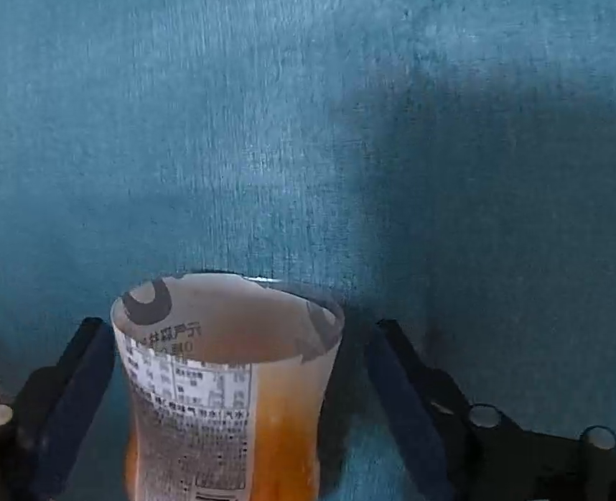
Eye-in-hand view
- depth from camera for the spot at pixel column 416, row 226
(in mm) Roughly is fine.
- 120 mm
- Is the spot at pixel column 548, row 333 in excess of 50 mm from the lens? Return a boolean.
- true
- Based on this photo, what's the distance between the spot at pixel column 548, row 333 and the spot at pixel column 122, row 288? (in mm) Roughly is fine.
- 146 mm
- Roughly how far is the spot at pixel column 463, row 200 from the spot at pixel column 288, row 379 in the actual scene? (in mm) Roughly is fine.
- 66 mm
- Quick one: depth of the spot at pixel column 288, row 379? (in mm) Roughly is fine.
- 88 mm
